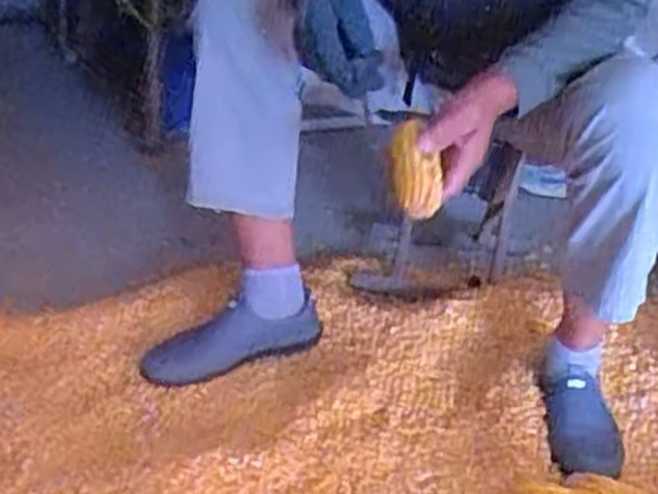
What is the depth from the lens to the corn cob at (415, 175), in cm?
102.2
